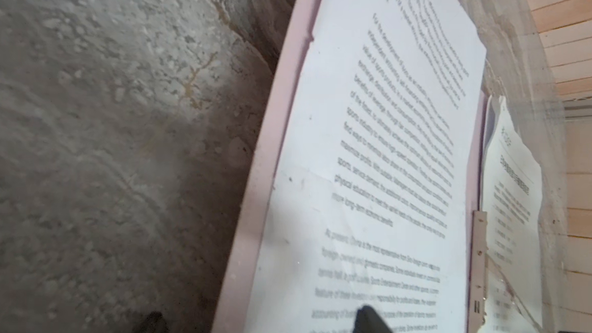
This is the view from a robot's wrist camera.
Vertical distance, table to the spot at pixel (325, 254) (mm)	17
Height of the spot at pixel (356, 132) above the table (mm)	19
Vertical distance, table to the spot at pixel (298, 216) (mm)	18
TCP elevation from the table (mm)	22
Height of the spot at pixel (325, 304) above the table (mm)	16
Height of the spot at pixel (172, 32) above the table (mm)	0
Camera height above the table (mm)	94
